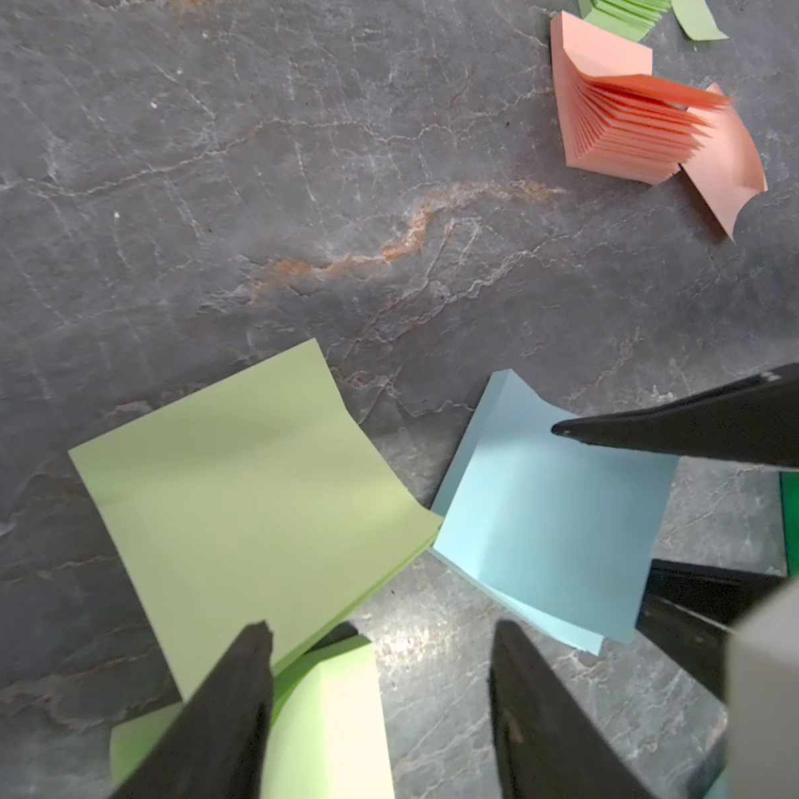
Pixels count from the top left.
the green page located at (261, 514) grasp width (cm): 8
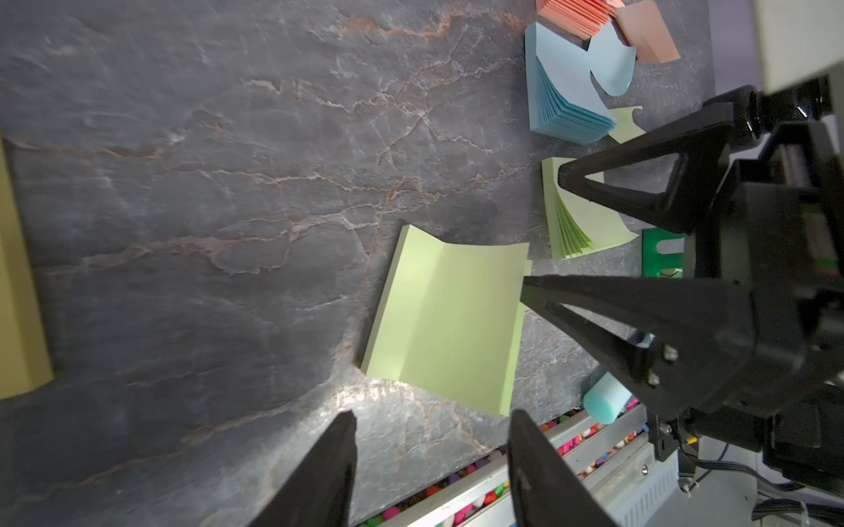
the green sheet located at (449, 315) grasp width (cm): 7
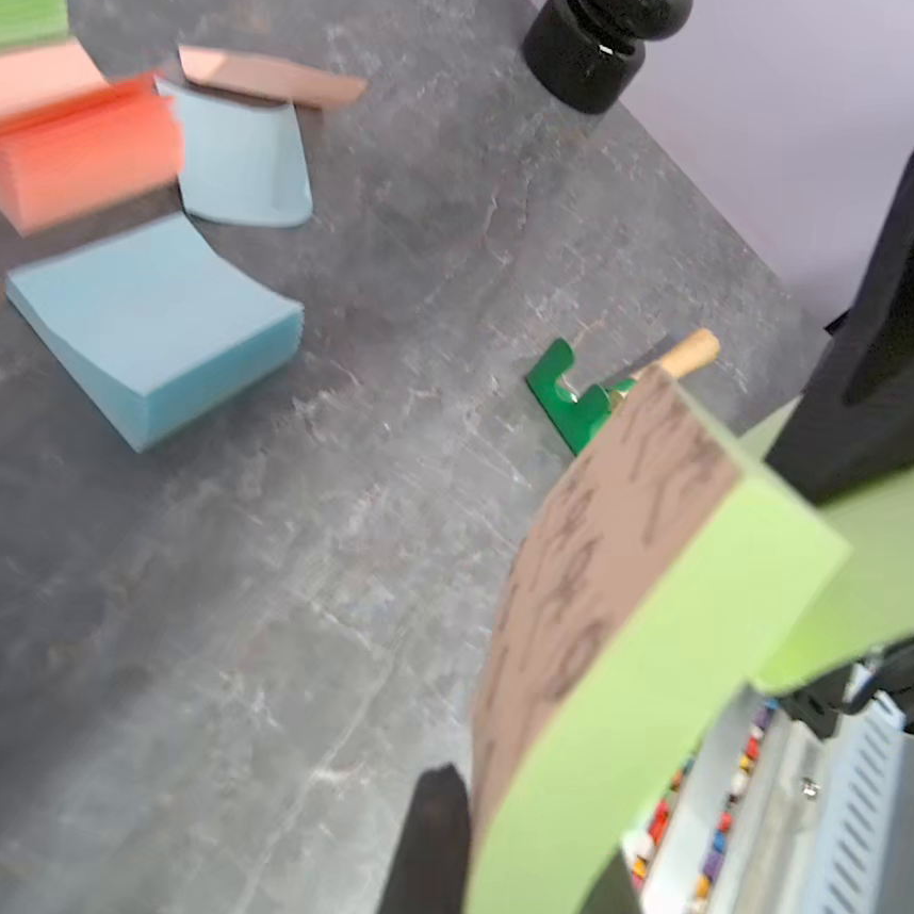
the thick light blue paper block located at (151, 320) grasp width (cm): 8
